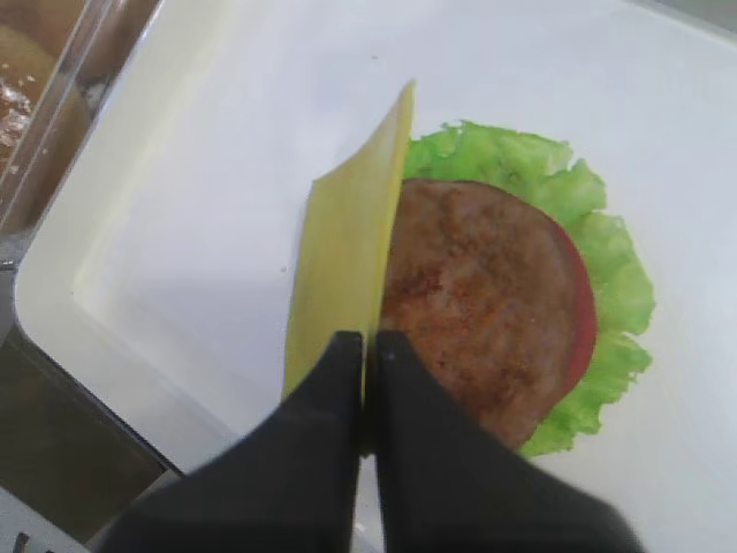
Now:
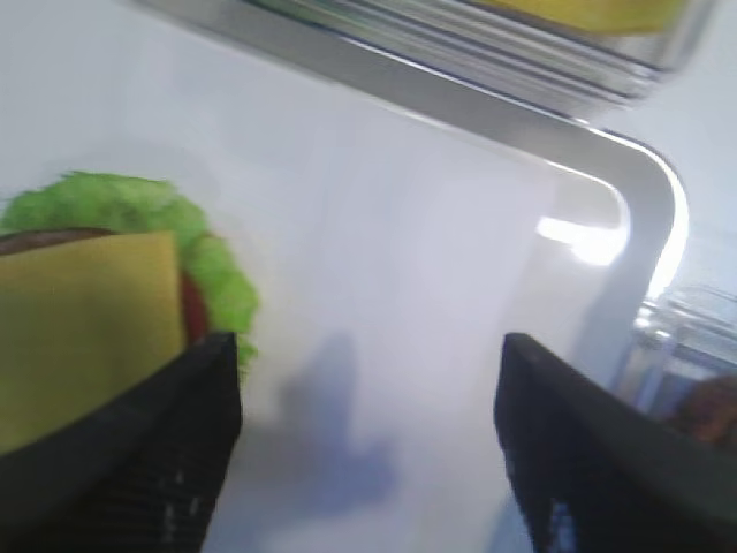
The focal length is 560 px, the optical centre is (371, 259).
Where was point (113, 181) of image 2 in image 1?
[504, 136]
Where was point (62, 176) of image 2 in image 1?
[444, 126]
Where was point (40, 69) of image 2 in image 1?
[411, 16]
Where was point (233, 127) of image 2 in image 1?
[624, 92]
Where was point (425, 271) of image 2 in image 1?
out of view
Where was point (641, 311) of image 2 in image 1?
out of view
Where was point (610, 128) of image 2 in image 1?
out of view
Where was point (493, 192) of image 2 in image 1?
out of view
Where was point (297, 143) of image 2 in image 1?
[707, 117]
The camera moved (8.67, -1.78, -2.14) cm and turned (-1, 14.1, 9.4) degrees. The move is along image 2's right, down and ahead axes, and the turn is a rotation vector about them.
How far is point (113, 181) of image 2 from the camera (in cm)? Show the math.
Same point in image 1: (504, 136)
Lens distortion: small
Without the rotation = (504, 136) rotated by (1, -14.1, -9.4) degrees = (343, 120)
Parallax in x = 343 − 113 = 230 px
Pixels from centre = 343 − 371 = -28 px
Depth = (focal length × move right − pixels from centre × move ahead) / parallax = (560 × 8.67 − (-28) × (-2.14)) / 230 = (4855.2 − 59.92) / 230 = 4795.28 / 230 = 20.8 cm
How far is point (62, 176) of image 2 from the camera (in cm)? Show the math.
Same point in image 1: (444, 126)
Lens distortion: small
Without the rotation = (444, 126) rotated by (1, -14.1, -9.4) degrees = (282, 116)
Parallax in x = 282 − 62 = 220 px
Pixels from centre = 282 − 371 = -89 px
Depth = (focal length × move right − pixels from centre × move ahead) / parallax = (560 × 8.67 − (-89) × (-2.14)) / 220 = (4855.2 − 190.46) / 220 = 4664.74 / 220 = 21.2 cm
